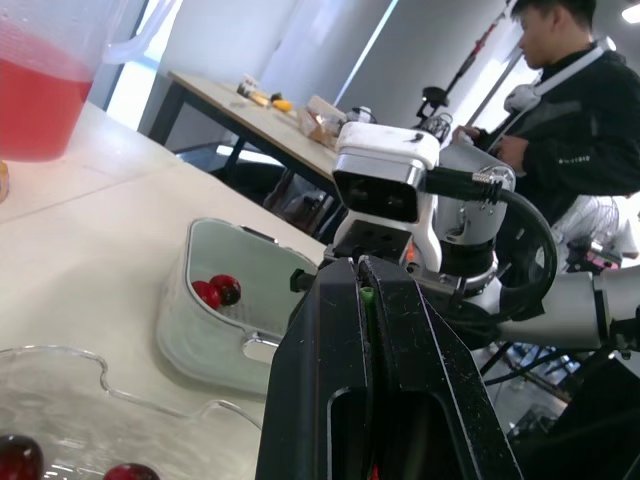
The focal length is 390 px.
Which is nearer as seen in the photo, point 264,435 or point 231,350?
point 264,435

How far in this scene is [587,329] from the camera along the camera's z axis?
31.8 centimetres

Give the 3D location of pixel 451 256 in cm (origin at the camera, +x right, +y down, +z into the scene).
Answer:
(10.0, 1.1, 30.1)

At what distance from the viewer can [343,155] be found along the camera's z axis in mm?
182

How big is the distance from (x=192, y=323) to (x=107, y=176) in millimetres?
326

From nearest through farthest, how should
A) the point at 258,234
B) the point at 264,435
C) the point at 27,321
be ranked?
the point at 264,435 → the point at 27,321 → the point at 258,234

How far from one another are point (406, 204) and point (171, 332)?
0.634ft

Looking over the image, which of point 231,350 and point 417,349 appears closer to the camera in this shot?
point 417,349

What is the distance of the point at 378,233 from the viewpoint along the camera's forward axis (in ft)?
0.698

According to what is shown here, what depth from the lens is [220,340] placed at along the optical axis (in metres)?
0.275

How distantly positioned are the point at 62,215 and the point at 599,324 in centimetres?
50.1

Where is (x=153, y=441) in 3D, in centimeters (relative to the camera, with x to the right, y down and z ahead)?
(-10.6, 12.7, 24.7)

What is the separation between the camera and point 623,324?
306 mm

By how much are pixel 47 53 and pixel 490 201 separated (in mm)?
447

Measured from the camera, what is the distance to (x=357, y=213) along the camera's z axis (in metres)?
0.217

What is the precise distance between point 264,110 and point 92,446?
1.486 metres

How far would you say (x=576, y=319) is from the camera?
1.054 ft

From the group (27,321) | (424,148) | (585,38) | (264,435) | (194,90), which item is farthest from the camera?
(194,90)

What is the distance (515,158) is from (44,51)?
93.4 centimetres

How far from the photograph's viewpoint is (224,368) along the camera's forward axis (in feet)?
0.958

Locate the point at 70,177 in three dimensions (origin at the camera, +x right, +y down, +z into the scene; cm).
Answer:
(-29.3, -7.6, 45.6)

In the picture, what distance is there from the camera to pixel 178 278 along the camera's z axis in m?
0.286
